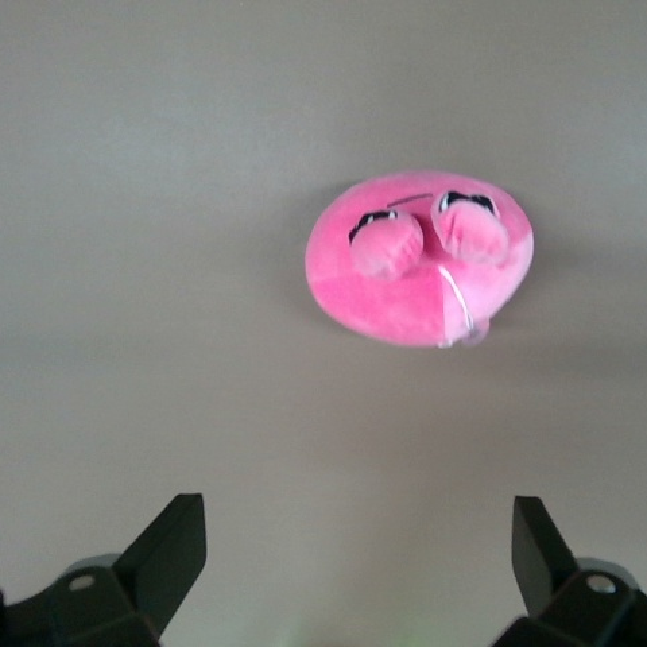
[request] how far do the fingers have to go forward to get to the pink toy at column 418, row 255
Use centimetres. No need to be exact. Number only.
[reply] 18
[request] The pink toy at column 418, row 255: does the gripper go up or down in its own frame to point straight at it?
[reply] up
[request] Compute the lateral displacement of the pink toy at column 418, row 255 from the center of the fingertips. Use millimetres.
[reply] 28 to the right
